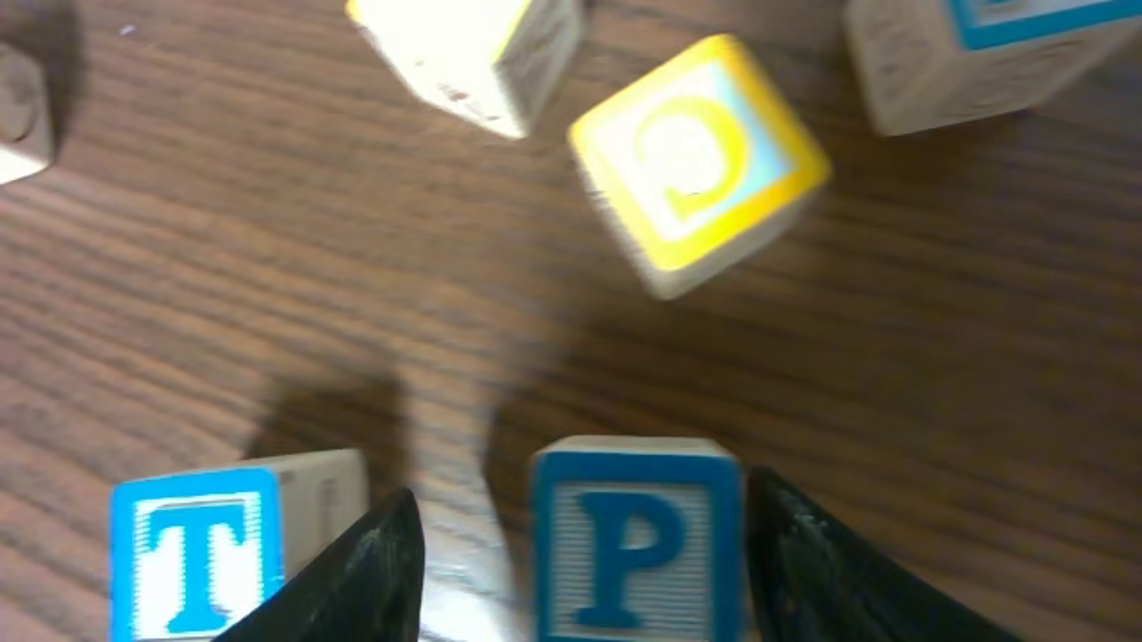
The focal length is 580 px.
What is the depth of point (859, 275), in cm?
11.4
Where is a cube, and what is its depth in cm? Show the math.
Pixel: (636, 496)
Endpoints: (534, 539), (741, 539)
Size in the image = 741 − 534 = 207 px
Actual size ≈ 3.0 cm
Distance = focal length × actual size / size in the image = 580 × 3.0 / 207 = 8.4 cm
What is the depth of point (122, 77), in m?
0.144
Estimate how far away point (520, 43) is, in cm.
10.3
